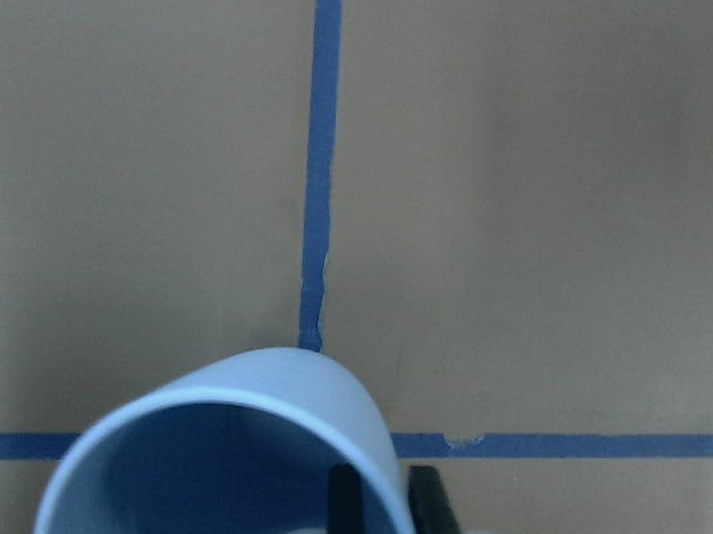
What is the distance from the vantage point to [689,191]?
25.5cm

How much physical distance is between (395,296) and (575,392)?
0.276 feet

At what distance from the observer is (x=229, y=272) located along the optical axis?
22.6 centimetres

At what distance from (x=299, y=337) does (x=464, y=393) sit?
69 millimetres

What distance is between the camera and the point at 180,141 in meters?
0.221

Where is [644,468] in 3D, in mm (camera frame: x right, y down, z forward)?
(119, 83, 257)

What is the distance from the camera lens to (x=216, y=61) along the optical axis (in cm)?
22.2

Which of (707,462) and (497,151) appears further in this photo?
(707,462)

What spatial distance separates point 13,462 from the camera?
216mm

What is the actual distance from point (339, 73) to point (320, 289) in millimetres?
80

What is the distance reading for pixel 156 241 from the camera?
0.221 m

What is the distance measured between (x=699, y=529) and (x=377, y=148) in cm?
20.9

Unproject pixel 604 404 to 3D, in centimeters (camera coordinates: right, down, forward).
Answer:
(10.0, 5.6, 25.3)

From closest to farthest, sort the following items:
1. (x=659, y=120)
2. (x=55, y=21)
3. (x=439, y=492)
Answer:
1. (x=439, y=492)
2. (x=55, y=21)
3. (x=659, y=120)

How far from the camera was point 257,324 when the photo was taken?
0.229 m

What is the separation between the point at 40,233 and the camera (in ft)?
0.705

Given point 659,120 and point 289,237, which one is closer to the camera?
point 289,237

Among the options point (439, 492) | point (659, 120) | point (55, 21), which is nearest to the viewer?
point (439, 492)

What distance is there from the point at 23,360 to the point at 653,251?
0.245 meters

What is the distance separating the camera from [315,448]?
0.220 m

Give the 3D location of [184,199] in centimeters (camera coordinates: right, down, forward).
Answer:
(-6.2, -2.5, 22.2)

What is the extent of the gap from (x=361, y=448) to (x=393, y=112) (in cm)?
13.7
